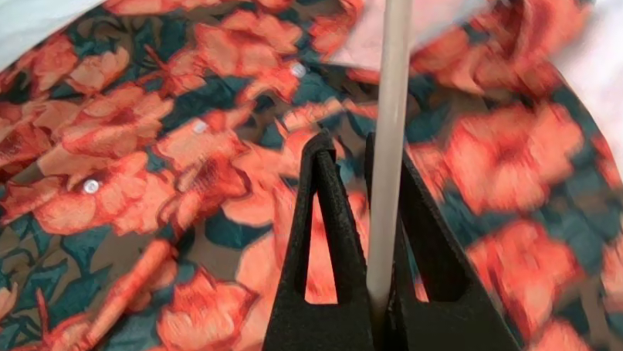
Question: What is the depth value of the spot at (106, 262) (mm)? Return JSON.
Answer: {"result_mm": 398}

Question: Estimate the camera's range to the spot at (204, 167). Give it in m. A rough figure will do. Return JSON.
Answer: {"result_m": 0.39}

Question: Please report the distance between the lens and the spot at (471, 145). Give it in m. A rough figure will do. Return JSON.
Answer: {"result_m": 0.37}

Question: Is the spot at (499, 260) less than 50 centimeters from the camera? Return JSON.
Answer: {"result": true}

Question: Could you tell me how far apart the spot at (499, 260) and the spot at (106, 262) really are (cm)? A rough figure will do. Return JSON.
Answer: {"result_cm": 29}

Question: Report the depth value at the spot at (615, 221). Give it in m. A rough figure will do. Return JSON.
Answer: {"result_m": 0.30}

